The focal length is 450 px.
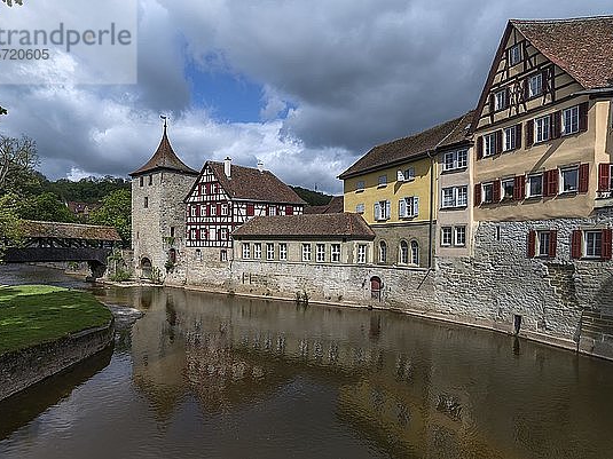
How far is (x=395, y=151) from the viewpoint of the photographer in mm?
30665

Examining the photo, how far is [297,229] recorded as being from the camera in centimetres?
3196

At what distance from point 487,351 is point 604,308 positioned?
4440mm

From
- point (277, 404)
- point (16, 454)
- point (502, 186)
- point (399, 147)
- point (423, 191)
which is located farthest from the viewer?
point (399, 147)

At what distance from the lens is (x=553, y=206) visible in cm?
1862

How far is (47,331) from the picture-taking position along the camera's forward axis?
15361mm

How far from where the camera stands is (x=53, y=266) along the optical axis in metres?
59.2

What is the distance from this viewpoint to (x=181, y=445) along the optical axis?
10182 mm

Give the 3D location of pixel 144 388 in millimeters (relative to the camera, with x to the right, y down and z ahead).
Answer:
(-4972, 4900, 13901)

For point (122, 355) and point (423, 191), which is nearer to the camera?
point (122, 355)

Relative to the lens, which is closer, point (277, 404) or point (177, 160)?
point (277, 404)

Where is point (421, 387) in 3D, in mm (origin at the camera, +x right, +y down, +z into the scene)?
(3586, 4950, 14112)

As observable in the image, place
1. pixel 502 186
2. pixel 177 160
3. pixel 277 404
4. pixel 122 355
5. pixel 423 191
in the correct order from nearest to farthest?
pixel 277 404 < pixel 122 355 < pixel 502 186 < pixel 423 191 < pixel 177 160

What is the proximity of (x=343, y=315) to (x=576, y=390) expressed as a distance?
13.7m

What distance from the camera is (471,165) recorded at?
76.4 feet

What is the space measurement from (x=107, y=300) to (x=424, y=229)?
2169cm

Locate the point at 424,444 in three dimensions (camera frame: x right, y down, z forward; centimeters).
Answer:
(268, 490, 1025)

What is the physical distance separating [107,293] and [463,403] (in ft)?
96.6

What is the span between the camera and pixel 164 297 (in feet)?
110

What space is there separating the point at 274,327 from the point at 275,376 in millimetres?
7414

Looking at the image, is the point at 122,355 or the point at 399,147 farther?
the point at 399,147

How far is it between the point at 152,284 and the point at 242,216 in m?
10.9

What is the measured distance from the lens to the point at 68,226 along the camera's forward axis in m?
40.6
